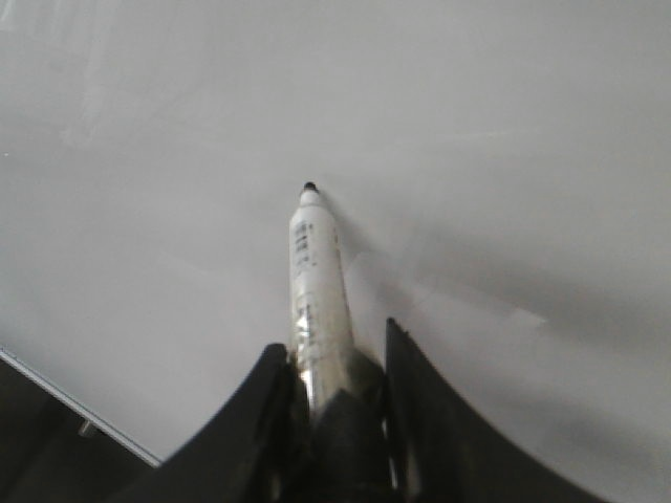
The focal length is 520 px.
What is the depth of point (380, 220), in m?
0.190
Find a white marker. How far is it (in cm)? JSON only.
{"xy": [322, 343], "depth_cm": 11.7}
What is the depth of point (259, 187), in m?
0.214
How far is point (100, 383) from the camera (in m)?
0.427
